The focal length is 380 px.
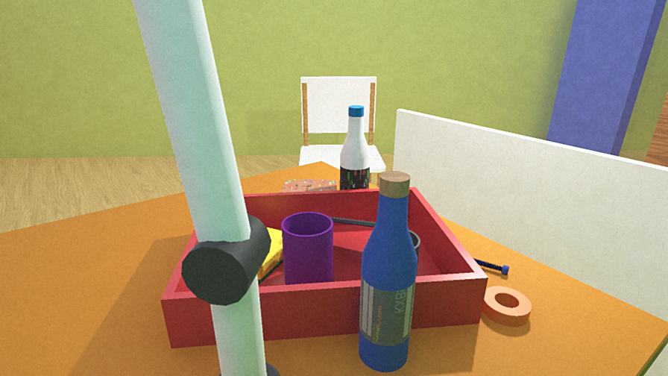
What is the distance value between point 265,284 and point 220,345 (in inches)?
9.58

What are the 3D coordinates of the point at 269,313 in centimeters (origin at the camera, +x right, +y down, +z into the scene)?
(-7.9, 15.4, 46.1)

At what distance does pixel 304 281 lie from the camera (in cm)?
54.8

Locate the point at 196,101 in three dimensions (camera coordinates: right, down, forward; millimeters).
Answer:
(-92, -58, 251)

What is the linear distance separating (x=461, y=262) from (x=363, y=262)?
0.195 m

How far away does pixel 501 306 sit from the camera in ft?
1.668

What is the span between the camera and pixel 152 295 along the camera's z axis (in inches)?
22.02

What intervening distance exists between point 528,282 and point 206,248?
51.5 cm

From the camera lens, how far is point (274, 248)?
2.022 ft

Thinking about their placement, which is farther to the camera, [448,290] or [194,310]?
[448,290]

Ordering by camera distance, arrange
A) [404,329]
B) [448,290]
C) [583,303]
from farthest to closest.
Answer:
[583,303] → [448,290] → [404,329]

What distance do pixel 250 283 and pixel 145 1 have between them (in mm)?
205

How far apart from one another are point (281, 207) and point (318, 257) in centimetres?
21.3

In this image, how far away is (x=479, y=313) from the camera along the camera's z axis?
0.499 metres

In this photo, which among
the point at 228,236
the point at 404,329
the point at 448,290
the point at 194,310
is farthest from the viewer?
the point at 448,290

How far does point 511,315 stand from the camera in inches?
19.44

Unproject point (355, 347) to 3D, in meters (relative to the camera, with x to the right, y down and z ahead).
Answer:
(0.026, 0.198, 0.468)

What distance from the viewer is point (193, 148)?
0.856ft

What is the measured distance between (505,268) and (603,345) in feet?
0.520

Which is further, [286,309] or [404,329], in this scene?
[286,309]

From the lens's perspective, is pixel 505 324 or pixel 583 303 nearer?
pixel 505 324

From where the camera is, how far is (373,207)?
0.745 metres

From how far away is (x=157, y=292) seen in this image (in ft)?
1.851
